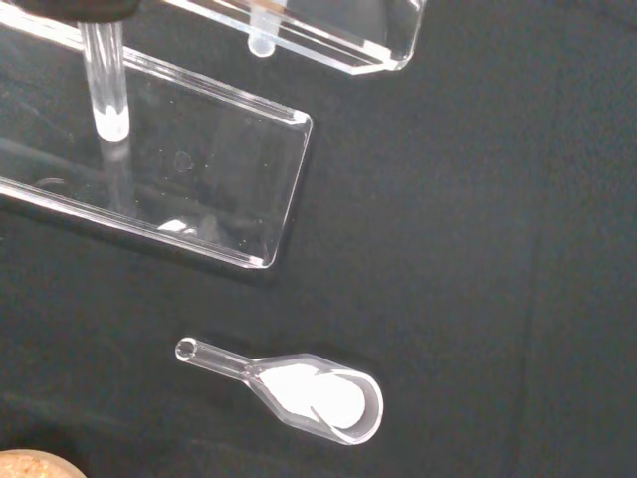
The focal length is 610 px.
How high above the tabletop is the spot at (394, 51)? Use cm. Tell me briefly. The spot at (394, 51) is 18.6 cm above the tabletop.
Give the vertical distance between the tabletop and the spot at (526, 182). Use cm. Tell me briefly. Relative to the tabletop, the height of the spot at (526, 182) is 0.0 cm.
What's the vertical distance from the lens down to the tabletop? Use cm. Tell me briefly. The lens's height over the tabletop is 31.2 cm.
